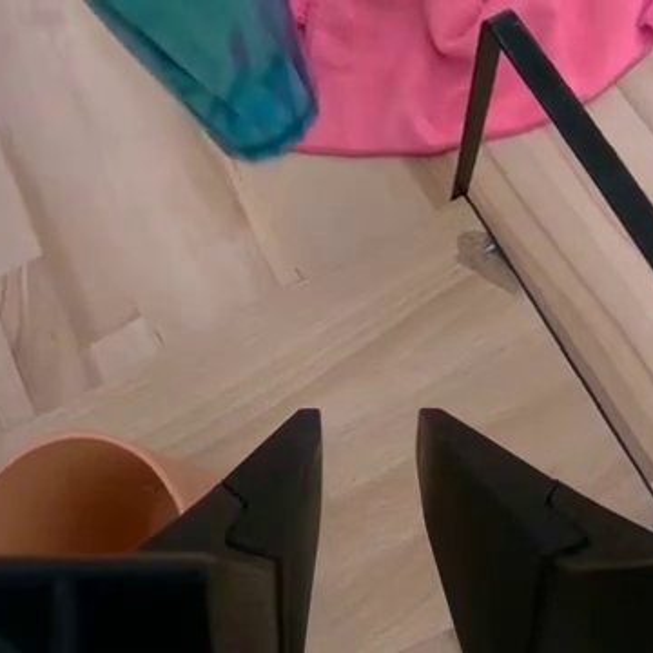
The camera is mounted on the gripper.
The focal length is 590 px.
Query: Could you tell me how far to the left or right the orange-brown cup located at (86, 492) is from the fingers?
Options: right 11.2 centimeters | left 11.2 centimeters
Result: left 11.2 centimeters
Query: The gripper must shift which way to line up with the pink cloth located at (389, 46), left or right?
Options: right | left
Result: right
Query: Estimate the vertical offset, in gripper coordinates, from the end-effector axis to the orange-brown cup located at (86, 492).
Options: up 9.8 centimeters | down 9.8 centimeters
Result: down 9.8 centimeters
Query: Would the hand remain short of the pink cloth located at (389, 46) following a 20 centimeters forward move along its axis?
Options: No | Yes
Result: Yes
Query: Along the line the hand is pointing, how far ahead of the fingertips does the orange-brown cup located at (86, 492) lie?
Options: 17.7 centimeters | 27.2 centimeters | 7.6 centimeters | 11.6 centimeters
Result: 11.6 centimeters
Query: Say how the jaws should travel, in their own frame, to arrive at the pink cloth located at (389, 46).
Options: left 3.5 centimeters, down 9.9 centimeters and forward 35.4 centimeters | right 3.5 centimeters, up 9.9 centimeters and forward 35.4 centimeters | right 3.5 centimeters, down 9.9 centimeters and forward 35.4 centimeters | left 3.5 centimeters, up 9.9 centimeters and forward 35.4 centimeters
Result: right 3.5 centimeters, up 9.9 centimeters and forward 35.4 centimeters
